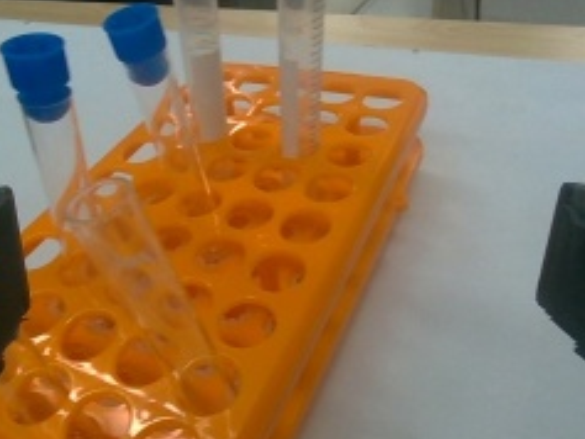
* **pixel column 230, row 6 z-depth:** 1.640 m
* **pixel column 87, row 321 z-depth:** 0.168 m
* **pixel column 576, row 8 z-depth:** 1.427 m
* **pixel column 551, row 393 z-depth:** 0.189 m
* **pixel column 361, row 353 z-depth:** 0.206 m
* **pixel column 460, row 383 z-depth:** 0.194 m
